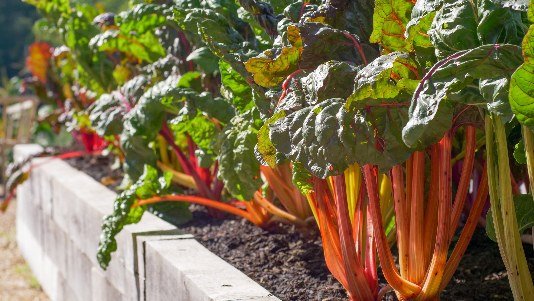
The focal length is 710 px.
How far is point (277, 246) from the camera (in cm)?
141.0
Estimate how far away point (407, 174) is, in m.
1.15
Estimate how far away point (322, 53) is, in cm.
113.3
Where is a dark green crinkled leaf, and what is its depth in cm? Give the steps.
Location: (348, 130)
Endpoints: (277, 149), (406, 112)
Size in pixels = √((406 - 277)² + (149 - 112)²) = 134 px
Real size ≈ 20.0 cm
Depth = focal length × real size / size in pixels = 710 × 20.0 / 134 = 106.0 cm
